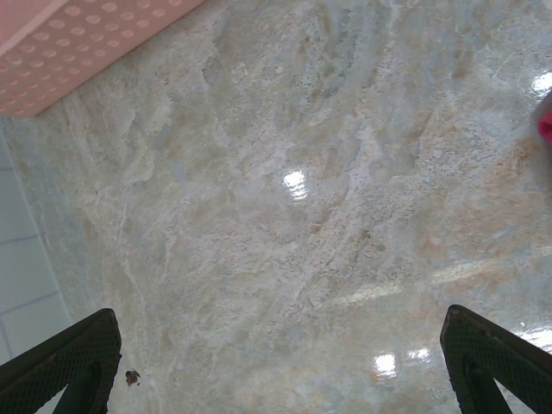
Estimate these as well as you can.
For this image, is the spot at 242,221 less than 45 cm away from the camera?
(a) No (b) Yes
(b) Yes
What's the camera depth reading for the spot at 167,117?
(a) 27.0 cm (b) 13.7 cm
(a) 27.0 cm
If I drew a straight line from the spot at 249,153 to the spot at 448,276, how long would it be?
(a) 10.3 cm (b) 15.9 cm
(b) 15.9 cm
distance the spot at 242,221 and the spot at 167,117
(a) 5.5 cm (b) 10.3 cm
(b) 10.3 cm
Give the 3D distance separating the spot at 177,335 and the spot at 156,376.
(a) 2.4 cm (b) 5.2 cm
(b) 5.2 cm
